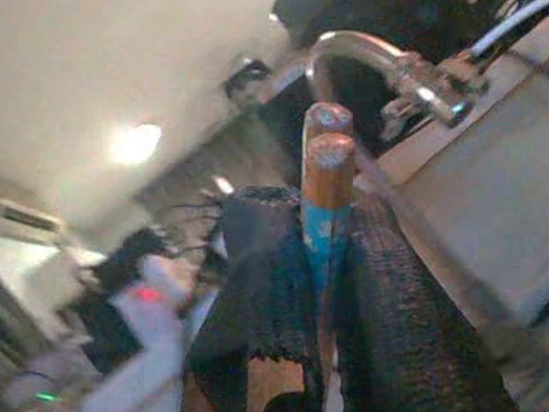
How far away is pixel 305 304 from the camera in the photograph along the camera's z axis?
0.232ft

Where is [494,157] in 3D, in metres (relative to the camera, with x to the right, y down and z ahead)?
(0.239, -0.052, 0.567)

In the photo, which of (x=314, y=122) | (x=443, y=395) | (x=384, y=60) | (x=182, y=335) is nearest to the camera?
(x=443, y=395)

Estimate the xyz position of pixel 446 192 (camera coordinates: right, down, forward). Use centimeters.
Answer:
(18.3, -1.3, 55.8)

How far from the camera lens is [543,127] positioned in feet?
1.882

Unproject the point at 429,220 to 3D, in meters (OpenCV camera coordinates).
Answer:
(0.163, 0.016, 0.552)

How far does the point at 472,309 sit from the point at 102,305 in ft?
1.246

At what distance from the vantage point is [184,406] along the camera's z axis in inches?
2.53

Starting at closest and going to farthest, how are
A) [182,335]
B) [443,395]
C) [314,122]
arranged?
[443,395] < [314,122] < [182,335]

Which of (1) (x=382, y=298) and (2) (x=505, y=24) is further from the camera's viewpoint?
(2) (x=505, y=24)

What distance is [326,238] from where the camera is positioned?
79 millimetres

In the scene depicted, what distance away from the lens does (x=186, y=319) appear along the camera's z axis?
1.686ft

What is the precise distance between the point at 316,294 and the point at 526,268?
0.535 m

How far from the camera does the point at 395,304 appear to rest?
68 millimetres

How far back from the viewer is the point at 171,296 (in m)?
0.533

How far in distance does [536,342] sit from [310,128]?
51.2 centimetres

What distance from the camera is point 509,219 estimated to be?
55.8cm

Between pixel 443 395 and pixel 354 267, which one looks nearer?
pixel 443 395

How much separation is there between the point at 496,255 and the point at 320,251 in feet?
1.722

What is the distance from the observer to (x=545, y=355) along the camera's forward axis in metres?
0.476

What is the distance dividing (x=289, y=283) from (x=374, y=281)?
12 mm

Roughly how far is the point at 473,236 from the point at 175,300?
0.316 meters

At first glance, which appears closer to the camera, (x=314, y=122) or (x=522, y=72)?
(x=314, y=122)
